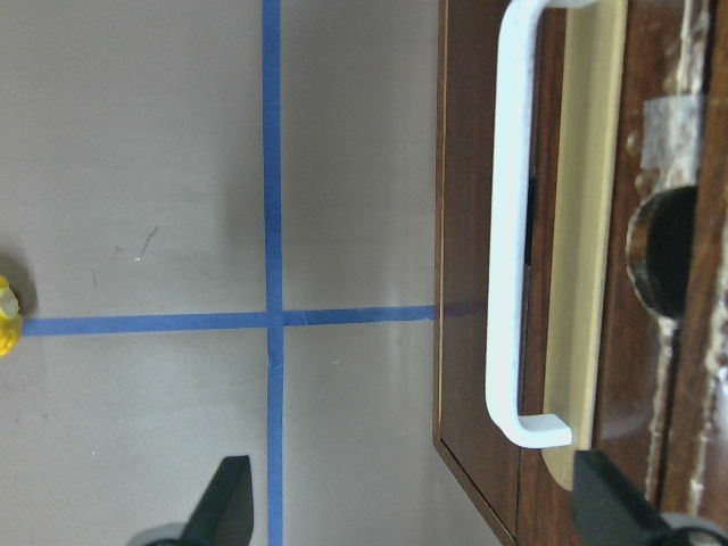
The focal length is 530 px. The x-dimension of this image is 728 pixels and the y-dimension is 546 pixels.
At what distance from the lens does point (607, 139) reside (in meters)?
0.172

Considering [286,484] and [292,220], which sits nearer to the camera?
[292,220]

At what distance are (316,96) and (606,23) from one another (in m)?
0.176

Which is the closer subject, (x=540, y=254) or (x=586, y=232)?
(x=586, y=232)

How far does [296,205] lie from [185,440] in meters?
0.163

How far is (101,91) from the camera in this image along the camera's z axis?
280 mm

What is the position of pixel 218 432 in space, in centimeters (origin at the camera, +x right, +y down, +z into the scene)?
(-9.4, 10.0, 33.6)

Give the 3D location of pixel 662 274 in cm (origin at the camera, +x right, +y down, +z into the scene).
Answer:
(9.0, 0.0, 16.0)

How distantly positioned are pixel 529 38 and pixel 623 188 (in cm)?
5.8

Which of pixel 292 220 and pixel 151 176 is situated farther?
pixel 292 220

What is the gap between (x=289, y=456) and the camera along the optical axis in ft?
1.149

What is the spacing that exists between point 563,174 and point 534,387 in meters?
0.087

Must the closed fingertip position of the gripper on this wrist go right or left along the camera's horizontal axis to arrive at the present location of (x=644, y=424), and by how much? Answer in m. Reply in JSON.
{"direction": "right", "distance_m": 0.076}

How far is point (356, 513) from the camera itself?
1.220ft

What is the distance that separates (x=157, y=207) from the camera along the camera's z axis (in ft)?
0.979

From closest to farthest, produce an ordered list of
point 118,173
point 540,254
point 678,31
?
point 678,31 < point 540,254 < point 118,173

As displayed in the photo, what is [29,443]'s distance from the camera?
309 millimetres

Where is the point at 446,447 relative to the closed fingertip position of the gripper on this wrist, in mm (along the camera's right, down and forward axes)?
(40, 57, 188)

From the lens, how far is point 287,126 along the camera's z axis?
0.306 m

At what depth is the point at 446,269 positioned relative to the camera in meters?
0.328

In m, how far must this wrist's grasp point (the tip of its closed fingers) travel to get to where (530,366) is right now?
0.083

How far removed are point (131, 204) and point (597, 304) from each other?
245 millimetres

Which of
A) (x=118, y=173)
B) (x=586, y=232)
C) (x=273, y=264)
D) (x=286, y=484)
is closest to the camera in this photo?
(x=586, y=232)

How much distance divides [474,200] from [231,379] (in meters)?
0.183

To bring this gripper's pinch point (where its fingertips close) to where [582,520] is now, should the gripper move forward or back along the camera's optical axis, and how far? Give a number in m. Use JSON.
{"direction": "back", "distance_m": 0.021}

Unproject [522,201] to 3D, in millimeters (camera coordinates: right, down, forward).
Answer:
(54, -25, 183)

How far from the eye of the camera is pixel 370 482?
369 millimetres
